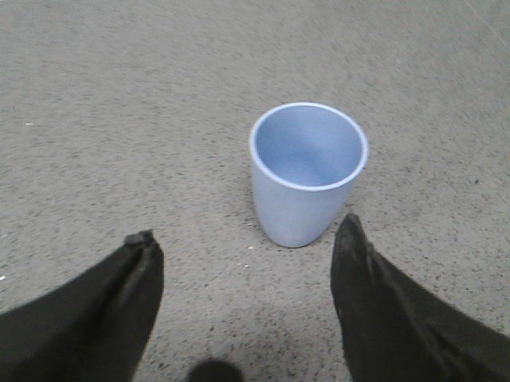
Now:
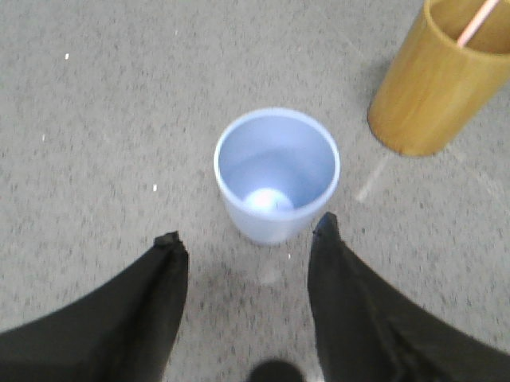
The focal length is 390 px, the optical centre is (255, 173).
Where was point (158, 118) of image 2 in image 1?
[374, 118]
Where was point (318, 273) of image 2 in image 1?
on the gripper
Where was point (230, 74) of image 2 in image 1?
[443, 102]
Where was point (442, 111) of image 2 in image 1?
out of view
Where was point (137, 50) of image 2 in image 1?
[362, 66]
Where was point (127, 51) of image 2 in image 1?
[353, 64]
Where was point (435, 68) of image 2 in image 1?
out of view
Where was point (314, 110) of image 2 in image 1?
out of view
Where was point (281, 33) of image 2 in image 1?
[495, 83]
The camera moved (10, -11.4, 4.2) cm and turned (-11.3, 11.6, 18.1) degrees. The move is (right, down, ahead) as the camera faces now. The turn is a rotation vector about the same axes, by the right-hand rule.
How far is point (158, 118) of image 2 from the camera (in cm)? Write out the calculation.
Same point in image 1: (374, 118)
Lens distortion: small
With the camera's turn undone = (374, 118) rotated by (11.3, -11.6, -18.1) degrees = (262, 17)
Shift in x = 262 − 158 = 104 px
Pixels from centre = 262 − 255 = 7 px
Depth = (focal length × move right − pixels from centre × move ahead) / shift = (390 × 10 − 7 × 4.2) / 104 = (3900 − 29.4) / 104 = 3870.6 / 104 = 37.2 cm
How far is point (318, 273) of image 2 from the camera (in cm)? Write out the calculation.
Same point in image 1: it moves with the camera, so can't triangulate
Depth ≈ 11.8 cm
